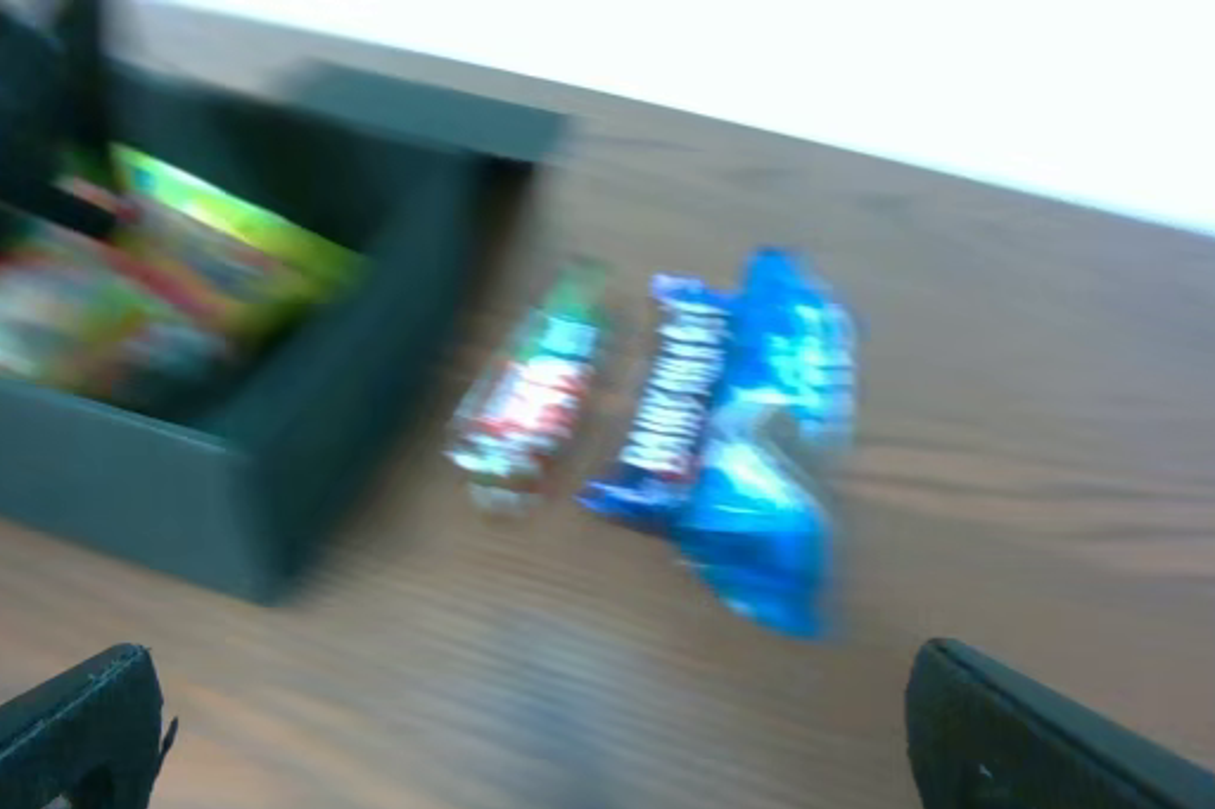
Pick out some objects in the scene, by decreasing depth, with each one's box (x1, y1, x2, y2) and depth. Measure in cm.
- yellow green snack packet: [112, 145, 361, 346]; 33.4 cm
- blue snack wrapper: [579, 275, 733, 531]; 28.4 cm
- blue snack wrapper: [674, 249, 857, 638]; 24.5 cm

